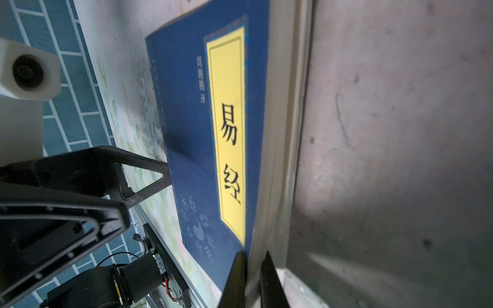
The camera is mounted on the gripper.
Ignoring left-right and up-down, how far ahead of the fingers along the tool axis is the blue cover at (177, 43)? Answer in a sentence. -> Moving straight along its axis, the tool tip reaches the level of the blue cover at (177, 43) after 5.4 cm.
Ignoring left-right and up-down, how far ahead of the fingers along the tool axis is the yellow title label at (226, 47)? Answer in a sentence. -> Moving straight along its axis, the tool tip reaches the level of the yellow title label at (226, 47) after 1.9 cm.
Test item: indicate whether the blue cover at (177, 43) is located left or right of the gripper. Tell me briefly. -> The blue cover at (177, 43) lies to the gripper's left.
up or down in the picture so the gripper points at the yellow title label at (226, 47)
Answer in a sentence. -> In the camera picture, the vertical way to aim at the yellow title label at (226, 47) is up.
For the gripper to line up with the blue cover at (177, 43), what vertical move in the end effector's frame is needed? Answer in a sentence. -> The vertical component of the blue cover at (177, 43)'s offset from the gripper axis, in the wrist image, is 9.9 cm up.
